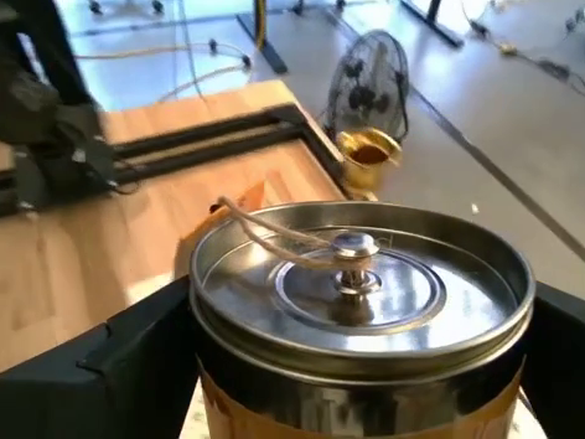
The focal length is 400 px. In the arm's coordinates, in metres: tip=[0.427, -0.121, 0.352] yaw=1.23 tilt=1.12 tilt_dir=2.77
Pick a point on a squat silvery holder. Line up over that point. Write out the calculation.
Squat silvery holder: pixel (358, 284)
Going straight down, the gripper lands at: (360, 283)
Error right in the image ≈ -0.003 m
Error up in the image ≈ -0.012 m
Image right, in the arm's axes = (cos(yaw), sin(yaw)) = (cos(1.23), sin(1.23)) = (0.334, 0.942)
Image up, in the arm's axes = (-sin(yaw), cos(yaw)) = (-0.942, 0.334)
Move = error right × image right + error up × image up = -0.003 × (0.334, 0.942) + (-0.012) × (-0.942, 0.334) = (0.010, -0.007) m
Target = tip + move = (0.427, -0.121) + (0.010, -0.007) = (0.437, -0.128) m
Length of the move = √(0.010² + (-0.007)²) = 0.012 m
Lined up already (within 0.02 m)? 0.012 < 0.02, so yes
